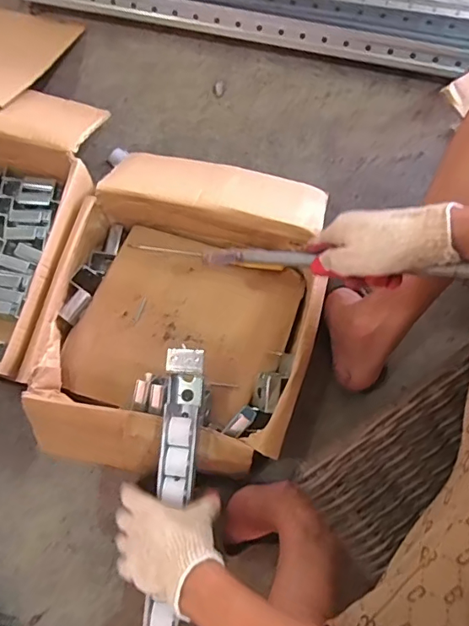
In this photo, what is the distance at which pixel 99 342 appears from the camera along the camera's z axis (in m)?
0.687

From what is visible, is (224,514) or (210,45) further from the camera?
(210,45)

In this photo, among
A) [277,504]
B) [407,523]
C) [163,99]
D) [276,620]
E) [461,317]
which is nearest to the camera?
[276,620]

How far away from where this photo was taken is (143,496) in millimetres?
528

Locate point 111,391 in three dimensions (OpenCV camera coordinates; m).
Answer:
(-0.172, 0.111, 0.679)

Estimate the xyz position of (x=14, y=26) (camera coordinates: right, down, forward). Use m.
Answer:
(-0.388, -0.501, 0.904)

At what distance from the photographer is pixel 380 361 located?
0.639 m

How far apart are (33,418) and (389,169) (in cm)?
65.1

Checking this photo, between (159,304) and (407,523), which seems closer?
(407,523)

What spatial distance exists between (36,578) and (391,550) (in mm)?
490

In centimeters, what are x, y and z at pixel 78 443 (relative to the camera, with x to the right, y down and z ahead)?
(-21.6, 18.2, 66.7)

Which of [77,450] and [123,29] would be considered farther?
[123,29]

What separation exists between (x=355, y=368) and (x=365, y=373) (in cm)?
1.5

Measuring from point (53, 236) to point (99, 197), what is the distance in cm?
8.2

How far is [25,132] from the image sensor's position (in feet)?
2.312

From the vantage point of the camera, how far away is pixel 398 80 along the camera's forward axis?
862 mm

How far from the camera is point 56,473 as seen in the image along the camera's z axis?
0.691 meters

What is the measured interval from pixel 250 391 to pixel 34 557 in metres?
0.384

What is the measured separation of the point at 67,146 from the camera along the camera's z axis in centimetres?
69.8

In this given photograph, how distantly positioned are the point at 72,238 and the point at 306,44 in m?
0.515

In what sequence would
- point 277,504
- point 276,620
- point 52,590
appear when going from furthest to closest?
point 52,590 → point 277,504 → point 276,620

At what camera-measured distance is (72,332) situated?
0.697 m

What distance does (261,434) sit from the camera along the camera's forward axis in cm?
59.1
